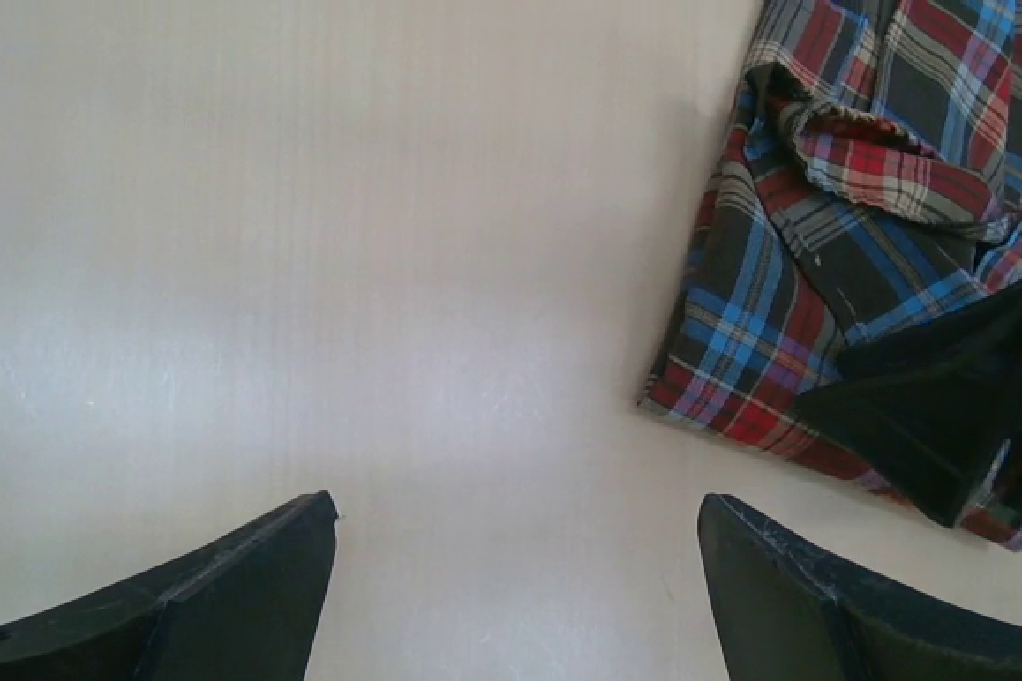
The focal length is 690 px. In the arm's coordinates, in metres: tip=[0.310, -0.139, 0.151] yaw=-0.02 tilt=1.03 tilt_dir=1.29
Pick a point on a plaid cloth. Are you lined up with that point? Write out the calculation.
Plaid cloth: at (885, 189)
Going straight down, the gripper lands at: (394, 502)
Gap right in the image ≈ 0.218 m
Gap up in the image ≈ 0.144 m
Image right, in the arm's axes = (cos(yaw), sin(yaw)) = (cos(-0.02), sin(-0.02)) = (1.000, -0.020)
Image up, in the arm's axes = (-sin(yaw), cos(yaw)) = (0.020, 1.000)
Move = gap right × image right + gap up × image up = 0.218 × (1.000, -0.020) + 0.144 × (0.020, 1.000) = (0.221, 0.140) m
New position = tip + move = (0.310, -0.139) + (0.221, 0.140) = (0.531, 0.001) m
Length of the move = √(0.221² + 0.140²) = 0.262 m
Lined up (within 0.02 m)? 0.262 ≥ 0.02, so no
